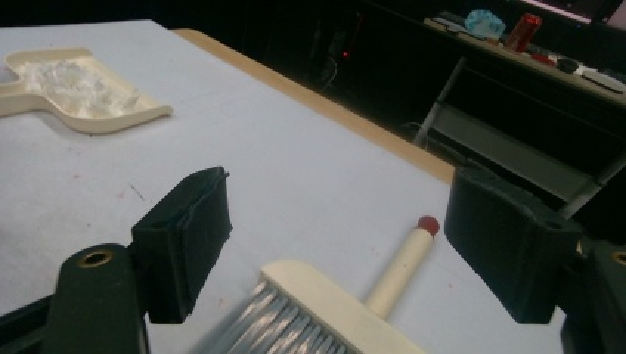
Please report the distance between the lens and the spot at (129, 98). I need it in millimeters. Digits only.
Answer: 343
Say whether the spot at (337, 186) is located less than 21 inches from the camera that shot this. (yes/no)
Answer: yes
